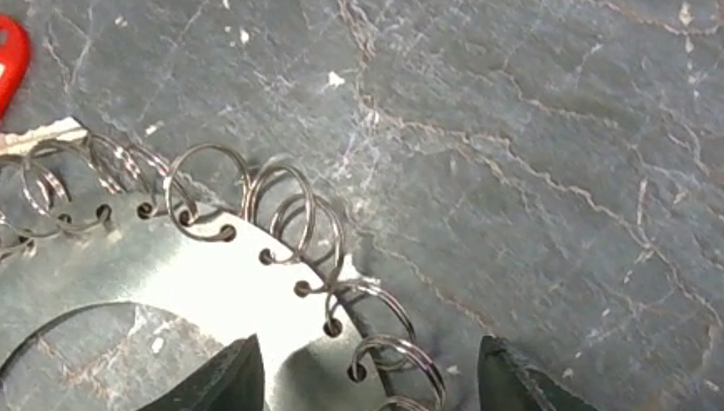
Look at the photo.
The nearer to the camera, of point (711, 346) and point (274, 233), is point (711, 346).
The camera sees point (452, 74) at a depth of 0.167 meters.
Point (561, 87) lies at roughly 0.161 meters from the camera.
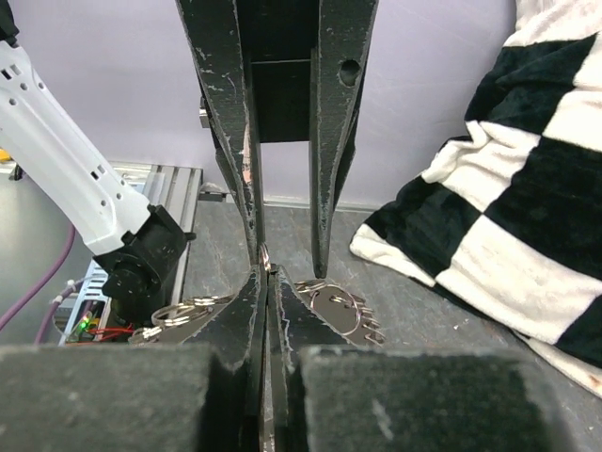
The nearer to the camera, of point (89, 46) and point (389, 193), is point (89, 46).
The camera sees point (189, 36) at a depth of 0.141 meters.
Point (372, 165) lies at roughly 0.760 meters from the camera.
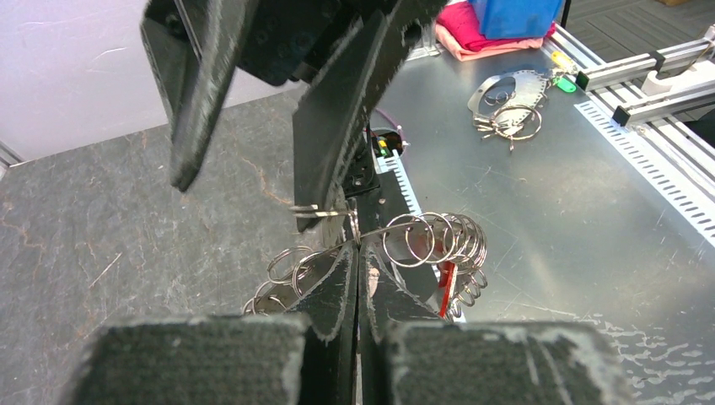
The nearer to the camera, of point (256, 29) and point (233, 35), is point (233, 35).
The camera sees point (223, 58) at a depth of 0.101 meters.
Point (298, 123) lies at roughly 0.155 meters from the camera.
